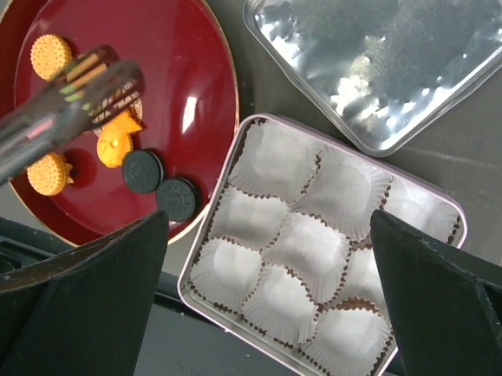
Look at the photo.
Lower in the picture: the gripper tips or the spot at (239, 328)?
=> the spot at (239, 328)
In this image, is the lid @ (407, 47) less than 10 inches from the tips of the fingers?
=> yes
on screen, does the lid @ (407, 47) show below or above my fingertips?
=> above
